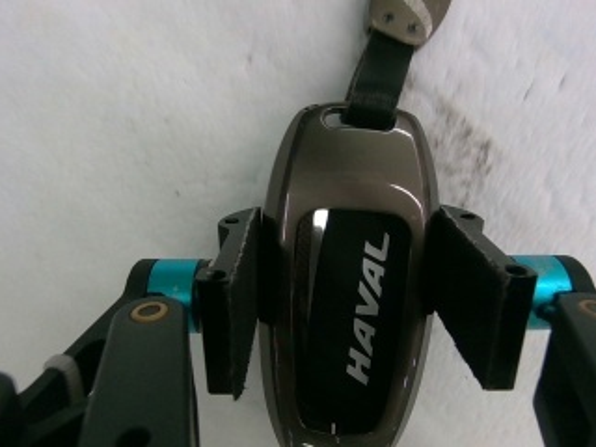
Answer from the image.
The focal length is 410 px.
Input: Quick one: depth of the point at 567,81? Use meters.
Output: 0.114
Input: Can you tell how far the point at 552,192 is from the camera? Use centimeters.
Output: 11.6
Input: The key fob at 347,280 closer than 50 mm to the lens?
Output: no
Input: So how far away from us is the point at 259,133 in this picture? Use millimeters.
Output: 114
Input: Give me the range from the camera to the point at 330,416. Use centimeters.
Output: 8.7
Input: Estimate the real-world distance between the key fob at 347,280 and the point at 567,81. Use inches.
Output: 3.6
